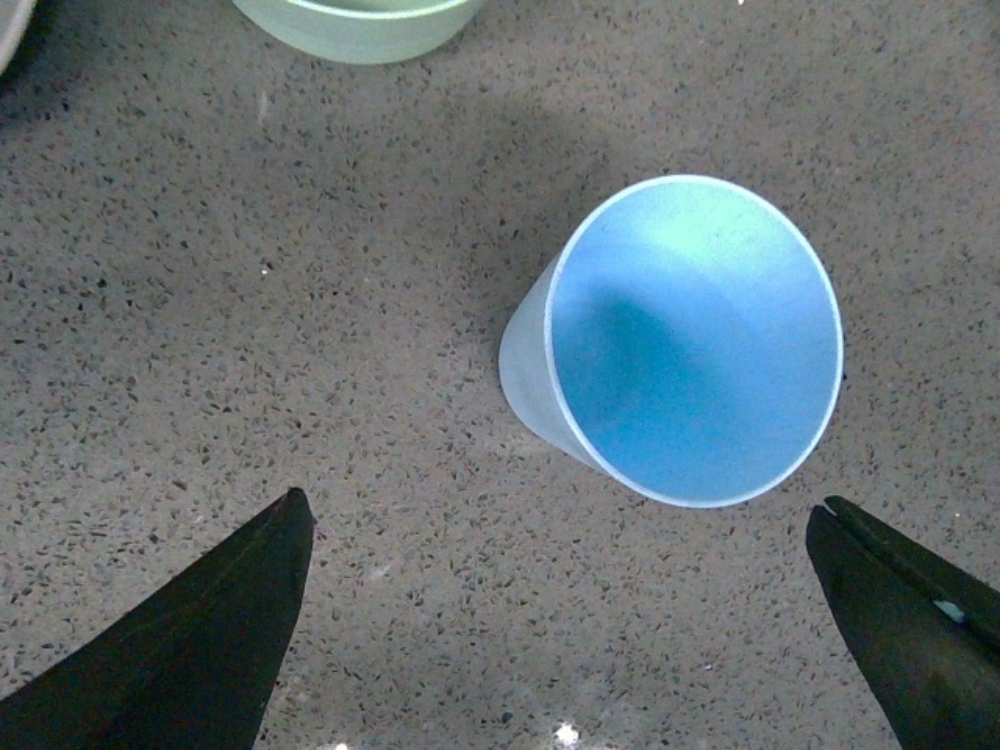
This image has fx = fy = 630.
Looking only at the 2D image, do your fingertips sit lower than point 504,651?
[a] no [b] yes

[a] no

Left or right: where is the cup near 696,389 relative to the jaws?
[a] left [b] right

[b] right

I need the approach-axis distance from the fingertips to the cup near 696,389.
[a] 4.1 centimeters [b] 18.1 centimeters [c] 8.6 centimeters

[c] 8.6 centimeters

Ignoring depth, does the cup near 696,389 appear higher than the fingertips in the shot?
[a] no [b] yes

[b] yes

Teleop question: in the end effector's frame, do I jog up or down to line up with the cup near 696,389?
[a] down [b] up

[a] down

